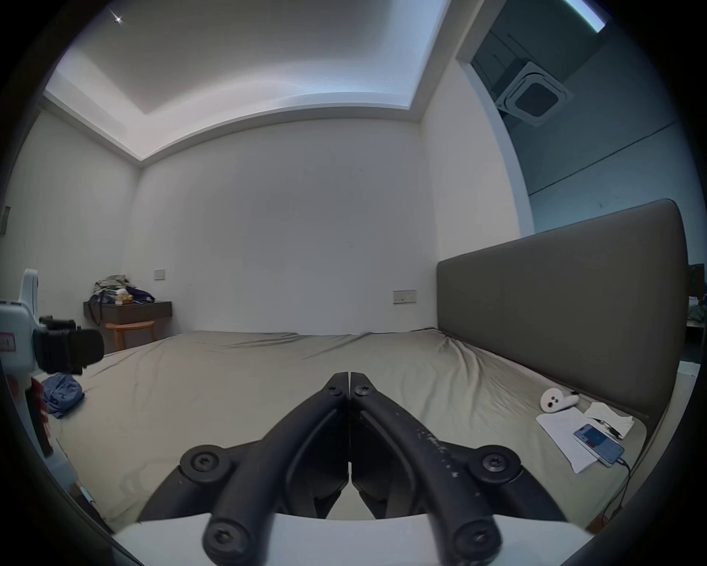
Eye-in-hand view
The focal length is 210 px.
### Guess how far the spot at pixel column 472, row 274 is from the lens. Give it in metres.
1.0

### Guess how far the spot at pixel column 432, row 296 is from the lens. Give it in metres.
1.5

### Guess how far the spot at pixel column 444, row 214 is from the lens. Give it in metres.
1.4

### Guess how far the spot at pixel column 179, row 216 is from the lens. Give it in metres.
1.4

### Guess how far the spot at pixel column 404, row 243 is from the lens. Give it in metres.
1.5

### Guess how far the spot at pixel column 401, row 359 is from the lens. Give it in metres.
0.9

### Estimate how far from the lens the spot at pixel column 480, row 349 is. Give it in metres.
0.9

